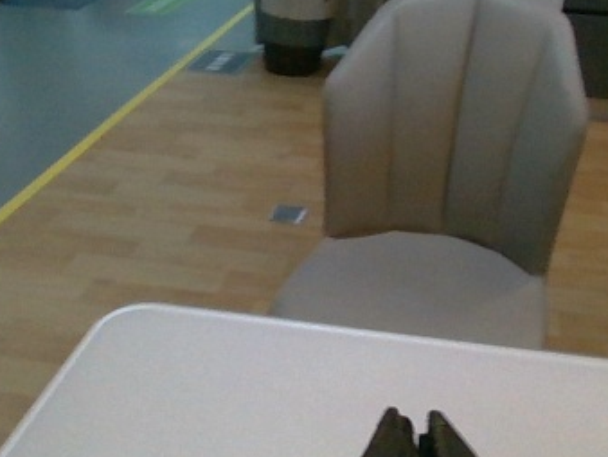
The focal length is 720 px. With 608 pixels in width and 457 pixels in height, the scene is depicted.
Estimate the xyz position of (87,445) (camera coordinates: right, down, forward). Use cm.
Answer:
(-17.4, 17.4, 57.4)

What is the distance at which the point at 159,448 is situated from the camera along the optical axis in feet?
1.866

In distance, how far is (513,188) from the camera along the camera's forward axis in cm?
117.0

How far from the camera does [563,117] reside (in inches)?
40.85

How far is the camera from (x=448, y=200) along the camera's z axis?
1.236 meters

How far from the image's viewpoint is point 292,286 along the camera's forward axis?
49.02 inches

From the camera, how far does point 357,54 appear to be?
1133 millimetres

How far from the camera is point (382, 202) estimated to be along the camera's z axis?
4.112 feet

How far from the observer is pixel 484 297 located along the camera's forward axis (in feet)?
3.876

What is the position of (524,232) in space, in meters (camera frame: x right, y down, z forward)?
(0.367, 0.008, 1.177)

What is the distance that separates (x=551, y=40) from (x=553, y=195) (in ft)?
0.753

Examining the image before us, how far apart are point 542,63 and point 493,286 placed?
0.372m

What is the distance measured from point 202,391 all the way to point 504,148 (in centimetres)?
71.9

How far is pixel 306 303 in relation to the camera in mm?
1183

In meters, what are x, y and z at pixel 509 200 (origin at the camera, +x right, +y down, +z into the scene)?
(0.345, -0.046, 1.188)
